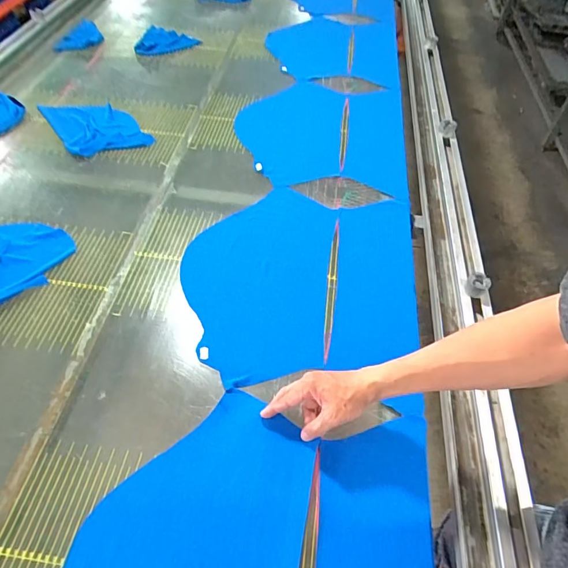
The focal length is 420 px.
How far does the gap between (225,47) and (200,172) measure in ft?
2.147

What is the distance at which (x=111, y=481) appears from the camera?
0.573 meters

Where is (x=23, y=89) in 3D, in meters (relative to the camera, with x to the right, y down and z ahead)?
(-0.737, -0.549, 1.188)

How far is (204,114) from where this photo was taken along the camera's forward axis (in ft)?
3.670

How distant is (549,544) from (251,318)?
50.7 cm

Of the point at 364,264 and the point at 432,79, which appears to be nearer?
the point at 364,264

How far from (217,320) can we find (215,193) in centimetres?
36.6

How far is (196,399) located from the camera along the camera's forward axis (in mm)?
645

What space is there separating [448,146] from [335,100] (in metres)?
0.349

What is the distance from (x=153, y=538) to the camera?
529 mm

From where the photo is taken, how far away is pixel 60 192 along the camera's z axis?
938 mm

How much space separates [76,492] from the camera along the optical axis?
0.565 metres

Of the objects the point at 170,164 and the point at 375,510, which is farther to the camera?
the point at 170,164

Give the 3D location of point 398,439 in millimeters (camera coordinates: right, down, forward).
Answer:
(166, 226, 610)

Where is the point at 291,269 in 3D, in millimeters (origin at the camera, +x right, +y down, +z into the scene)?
(15, -28, 829)

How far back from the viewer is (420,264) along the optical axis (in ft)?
5.675

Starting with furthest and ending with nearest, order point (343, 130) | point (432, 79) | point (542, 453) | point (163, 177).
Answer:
point (542, 453) > point (432, 79) > point (343, 130) > point (163, 177)

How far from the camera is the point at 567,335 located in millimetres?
392

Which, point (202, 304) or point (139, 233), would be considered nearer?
point (202, 304)

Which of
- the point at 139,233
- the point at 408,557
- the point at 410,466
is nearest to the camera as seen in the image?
the point at 408,557

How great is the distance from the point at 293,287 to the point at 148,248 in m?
0.297

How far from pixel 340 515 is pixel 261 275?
16.72 inches

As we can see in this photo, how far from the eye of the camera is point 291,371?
0.680 m
